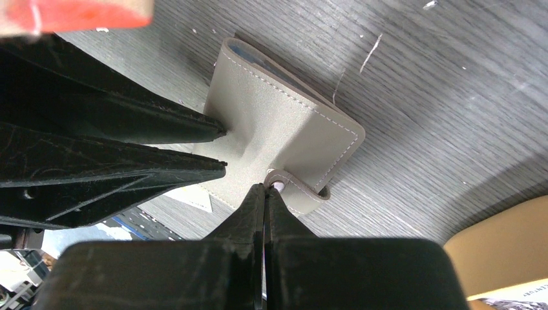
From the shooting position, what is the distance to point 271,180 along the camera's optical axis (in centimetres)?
14.5

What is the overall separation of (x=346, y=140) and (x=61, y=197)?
0.410 feet

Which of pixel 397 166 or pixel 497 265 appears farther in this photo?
pixel 397 166

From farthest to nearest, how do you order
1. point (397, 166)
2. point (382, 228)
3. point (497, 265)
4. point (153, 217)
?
point (153, 217) → point (382, 228) → point (397, 166) → point (497, 265)

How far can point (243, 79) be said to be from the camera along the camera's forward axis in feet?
0.41

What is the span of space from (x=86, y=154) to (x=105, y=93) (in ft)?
0.09

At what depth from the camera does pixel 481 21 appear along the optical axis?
3.62 inches

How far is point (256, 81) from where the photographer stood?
0.12 m

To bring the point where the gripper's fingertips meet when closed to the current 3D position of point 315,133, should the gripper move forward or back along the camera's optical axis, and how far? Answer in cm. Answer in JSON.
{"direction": "back", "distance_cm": 2.4}

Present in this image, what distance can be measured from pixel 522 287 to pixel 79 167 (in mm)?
159

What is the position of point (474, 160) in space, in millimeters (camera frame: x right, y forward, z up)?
(89, 121, -1)

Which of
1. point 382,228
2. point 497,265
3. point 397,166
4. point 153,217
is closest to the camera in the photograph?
point 497,265

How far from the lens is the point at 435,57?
0.10 metres

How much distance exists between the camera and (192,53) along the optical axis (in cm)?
14.8

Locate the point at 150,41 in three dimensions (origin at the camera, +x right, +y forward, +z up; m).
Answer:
(-0.067, 0.155, 0.066)

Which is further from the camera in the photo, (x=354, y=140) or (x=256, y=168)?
(x=256, y=168)

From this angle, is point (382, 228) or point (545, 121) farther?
point (382, 228)

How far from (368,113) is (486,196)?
0.07 m

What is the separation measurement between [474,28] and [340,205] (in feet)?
0.36

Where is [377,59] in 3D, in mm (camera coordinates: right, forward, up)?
(43, 112, 40)

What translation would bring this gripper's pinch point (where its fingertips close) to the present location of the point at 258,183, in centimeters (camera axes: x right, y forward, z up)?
(-0.4, 1.2, 0.4)

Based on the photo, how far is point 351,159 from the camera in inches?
5.83

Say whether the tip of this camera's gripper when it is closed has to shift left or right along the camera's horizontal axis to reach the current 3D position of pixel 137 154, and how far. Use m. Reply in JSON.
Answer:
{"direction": "left", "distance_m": 0.050}

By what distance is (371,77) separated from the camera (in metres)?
0.12

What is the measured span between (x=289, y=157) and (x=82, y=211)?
10.5 cm

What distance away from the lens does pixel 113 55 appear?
17.3 centimetres

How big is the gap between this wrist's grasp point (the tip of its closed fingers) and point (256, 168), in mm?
15
